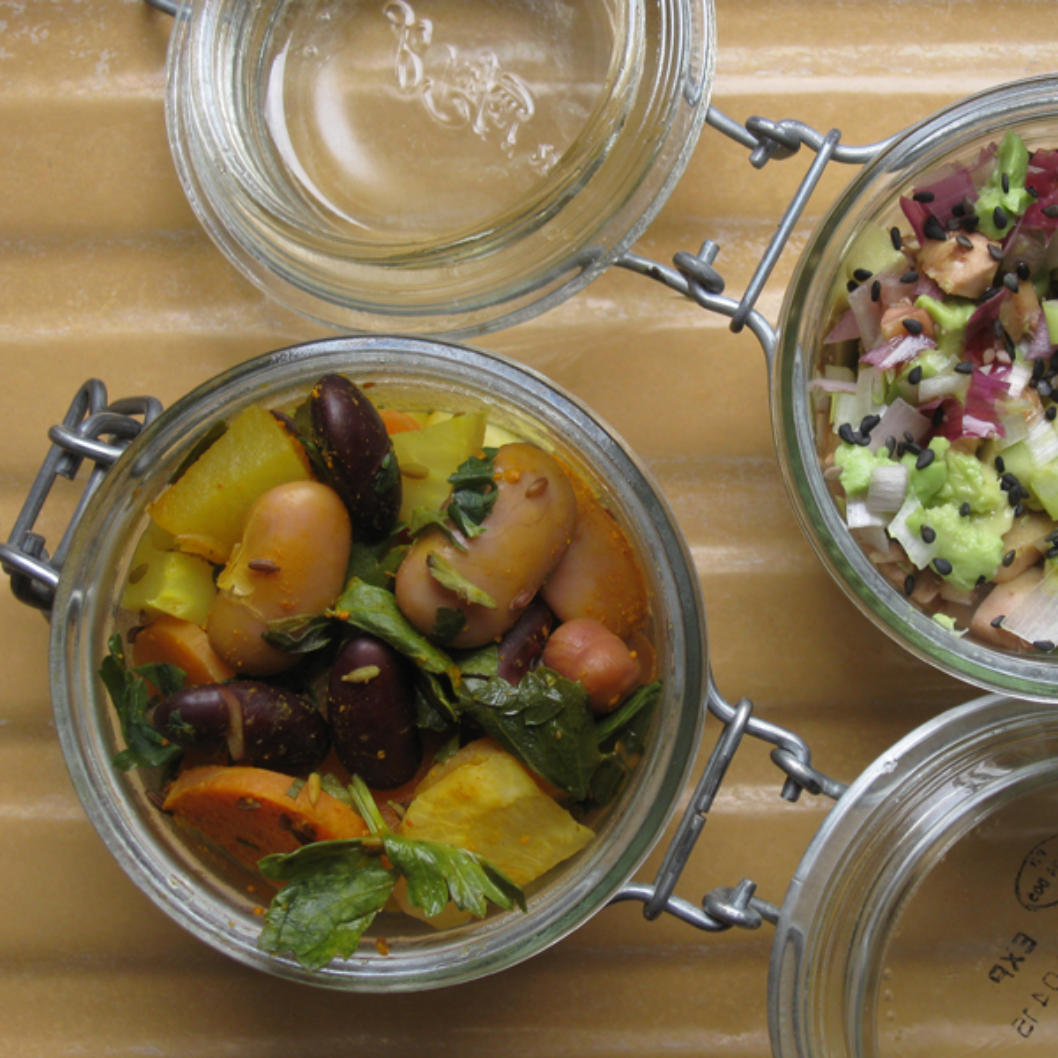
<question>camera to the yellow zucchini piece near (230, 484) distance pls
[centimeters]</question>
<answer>19.7</answer>
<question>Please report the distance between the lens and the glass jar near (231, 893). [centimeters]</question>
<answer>21.0</answer>
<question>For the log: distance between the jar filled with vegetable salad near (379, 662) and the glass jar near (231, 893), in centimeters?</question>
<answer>4.5</answer>
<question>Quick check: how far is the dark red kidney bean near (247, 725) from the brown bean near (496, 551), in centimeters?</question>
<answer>3.7</answer>
